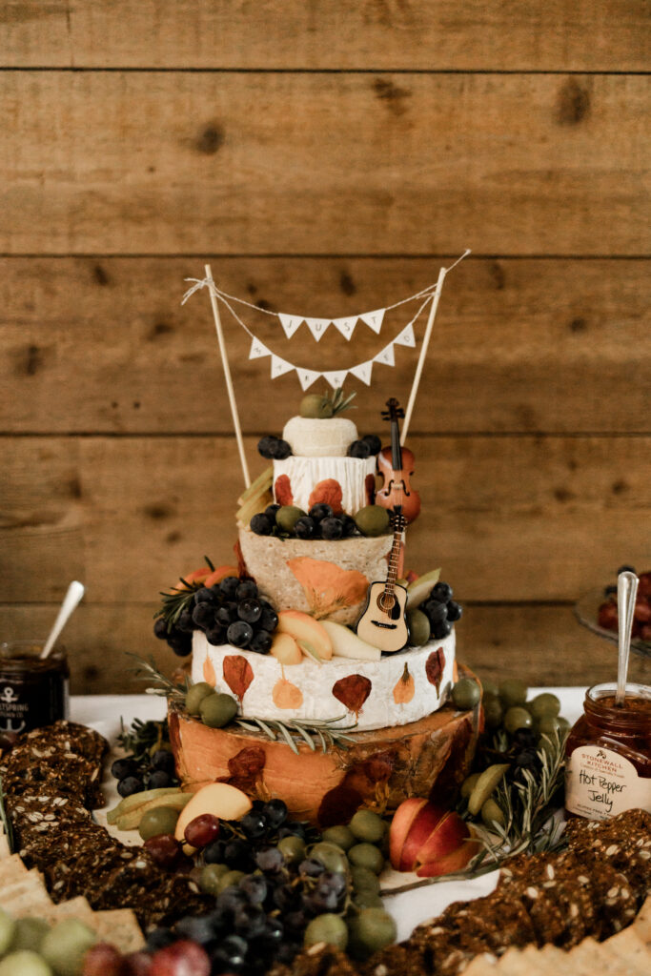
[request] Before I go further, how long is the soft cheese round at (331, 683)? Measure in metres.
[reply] 0.191
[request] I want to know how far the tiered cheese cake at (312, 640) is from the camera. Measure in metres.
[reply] 0.961
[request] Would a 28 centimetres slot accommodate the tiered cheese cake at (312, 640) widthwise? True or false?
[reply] true
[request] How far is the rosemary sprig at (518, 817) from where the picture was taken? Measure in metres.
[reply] 0.974
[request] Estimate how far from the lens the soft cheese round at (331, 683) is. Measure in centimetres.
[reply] 95.3
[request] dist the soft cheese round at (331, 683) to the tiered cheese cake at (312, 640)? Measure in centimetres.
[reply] 3.5
